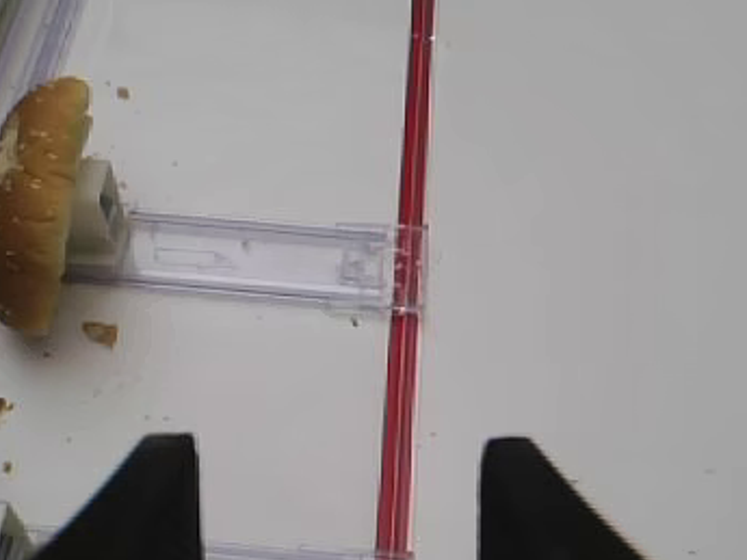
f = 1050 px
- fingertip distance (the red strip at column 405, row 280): 288 mm.
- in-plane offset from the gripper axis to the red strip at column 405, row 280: 27 mm to the right, 94 mm down.
